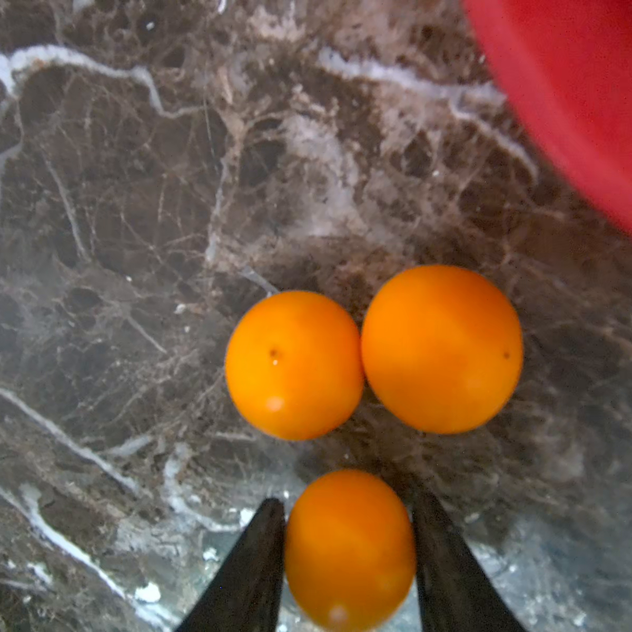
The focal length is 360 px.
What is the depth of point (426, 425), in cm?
7.3
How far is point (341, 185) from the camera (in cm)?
9.4
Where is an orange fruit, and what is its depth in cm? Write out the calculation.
Pixel: (348, 551)
Edge pixels: (285, 550), (414, 550)
Size in pixels = 414 - 285 = 129 px
True size: about 3.0 cm
Distance = focal length * true size / size in pixels = 360 * 3.0 / 129 = 8.4 cm
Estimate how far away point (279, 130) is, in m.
0.096
